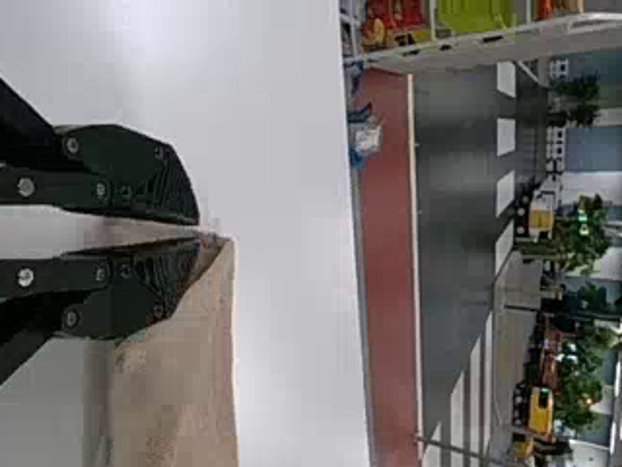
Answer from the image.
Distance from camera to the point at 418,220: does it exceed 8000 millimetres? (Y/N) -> N
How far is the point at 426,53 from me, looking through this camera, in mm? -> I'd say 2169 millimetres.
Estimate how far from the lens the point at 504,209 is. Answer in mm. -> Maybe 6958 millimetres.
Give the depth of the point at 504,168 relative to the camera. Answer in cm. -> I'd estimate 675.1 centimetres.
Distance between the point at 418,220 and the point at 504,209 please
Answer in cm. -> approx 441.3 centimetres
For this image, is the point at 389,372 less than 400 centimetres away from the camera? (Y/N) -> Y
